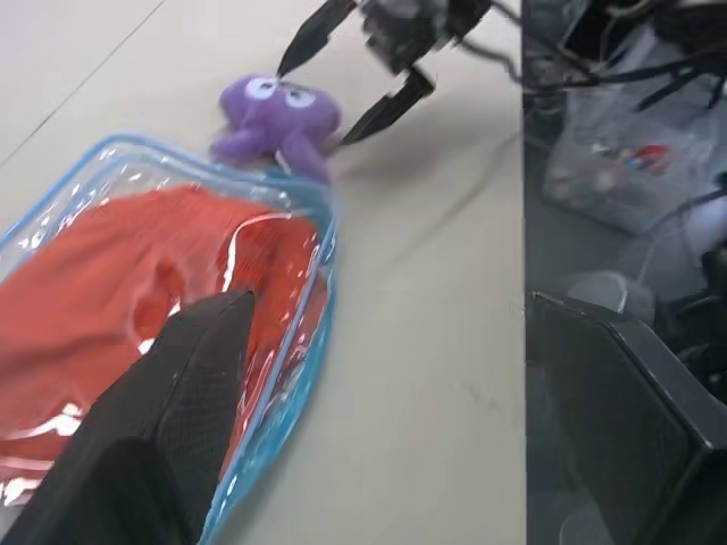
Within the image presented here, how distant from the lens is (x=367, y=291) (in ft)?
0.953

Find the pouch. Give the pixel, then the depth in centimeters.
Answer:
(324, 233), 30.9 centimeters

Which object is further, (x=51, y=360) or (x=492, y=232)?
(x=492, y=232)

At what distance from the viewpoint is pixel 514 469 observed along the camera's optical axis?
9.31 inches

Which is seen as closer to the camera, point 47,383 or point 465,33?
point 47,383

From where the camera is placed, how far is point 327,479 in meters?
0.225

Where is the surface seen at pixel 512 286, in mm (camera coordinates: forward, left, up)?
(308, -104, -8)

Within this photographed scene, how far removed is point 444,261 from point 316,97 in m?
0.175

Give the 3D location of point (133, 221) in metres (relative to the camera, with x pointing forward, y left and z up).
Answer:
(0.282, 0.147, 0.034)

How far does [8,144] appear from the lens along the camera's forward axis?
35.1 centimetres

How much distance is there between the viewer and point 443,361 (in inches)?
10.61

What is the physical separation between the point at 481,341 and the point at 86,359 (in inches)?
8.92

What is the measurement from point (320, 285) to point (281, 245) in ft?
0.120

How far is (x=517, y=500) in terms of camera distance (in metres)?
0.227

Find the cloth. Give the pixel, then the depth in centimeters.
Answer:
(103,284), 25.5 centimeters

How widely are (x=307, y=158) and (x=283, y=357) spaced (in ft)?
0.541

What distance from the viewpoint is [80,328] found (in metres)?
0.239

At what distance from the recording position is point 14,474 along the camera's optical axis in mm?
208
